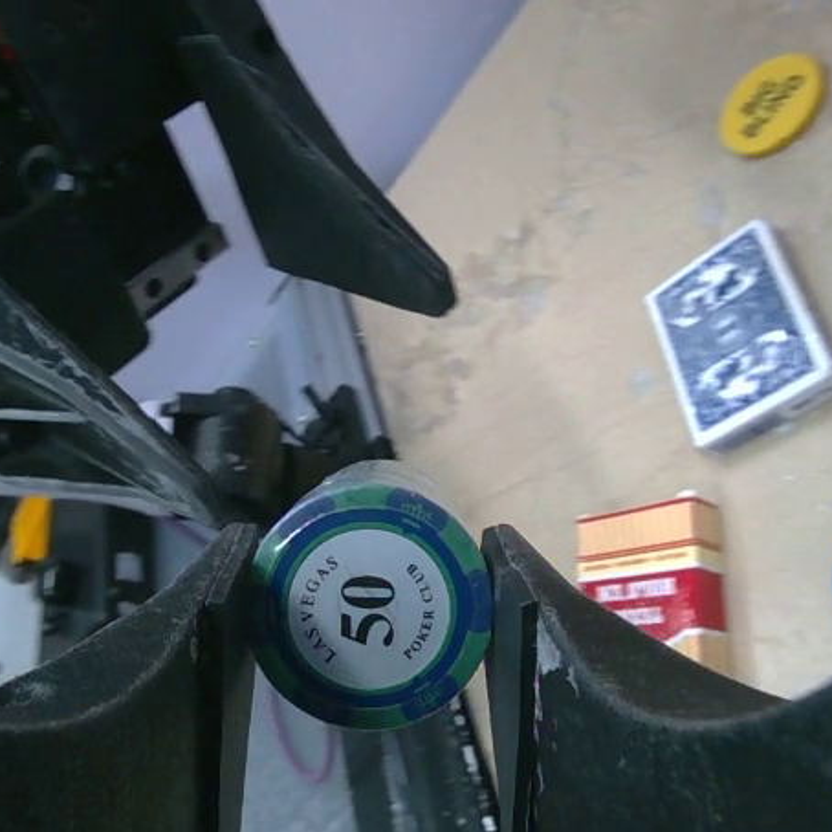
<question>How wide is the blue card deck at (757, 371) from the gripper's point of view?
(A) 0.064 meters
(B) 0.026 meters
(C) 0.040 meters
(D) 0.016 meters</question>
<answer>A</answer>
<question>How far into the scene is the blue card deck at (757, 371), counting from the camera?
(A) 0.238 meters
(B) 0.337 meters</question>
<answer>B</answer>
<question>How far is the yellow chip at (779, 92) from where the picture was taken?
(A) 0.781 meters
(B) 0.379 meters
(C) 0.184 meters</question>
<answer>B</answer>
<question>need distance the blue card deck at (757, 371) to the yellow chip at (779, 92)
(A) 0.256 meters
(B) 0.445 meters
(C) 0.773 meters
(D) 0.148 meters</question>
<answer>D</answer>
